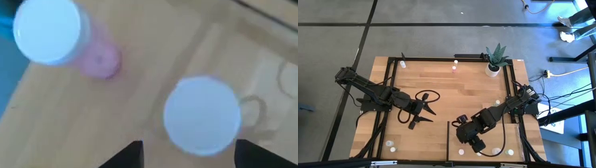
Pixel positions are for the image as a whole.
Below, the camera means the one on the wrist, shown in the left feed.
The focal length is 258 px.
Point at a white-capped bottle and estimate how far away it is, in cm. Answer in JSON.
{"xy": [202, 116], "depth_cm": 8.4}
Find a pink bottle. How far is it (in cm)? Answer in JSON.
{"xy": [54, 30], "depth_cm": 9.2}
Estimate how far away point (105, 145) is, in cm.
15.1
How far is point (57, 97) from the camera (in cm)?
15.5
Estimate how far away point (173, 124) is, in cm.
8.5
